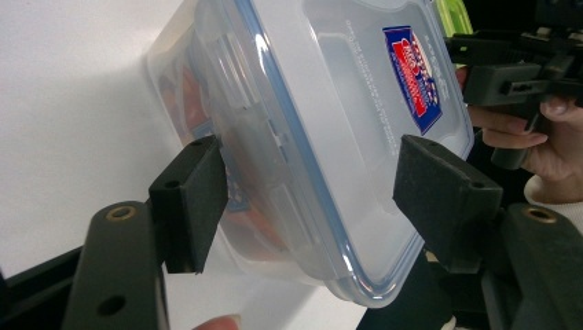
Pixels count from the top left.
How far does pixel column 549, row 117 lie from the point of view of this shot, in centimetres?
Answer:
approx. 19.9 cm
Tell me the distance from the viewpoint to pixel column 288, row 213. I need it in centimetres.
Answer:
approx. 8.0 cm
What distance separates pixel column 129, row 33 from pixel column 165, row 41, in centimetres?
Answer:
approx. 2.5 cm
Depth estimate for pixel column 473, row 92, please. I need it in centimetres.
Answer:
approx. 18.2 cm
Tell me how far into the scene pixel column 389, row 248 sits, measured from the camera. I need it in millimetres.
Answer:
approx. 94 mm
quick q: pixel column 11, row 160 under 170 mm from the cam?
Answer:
yes
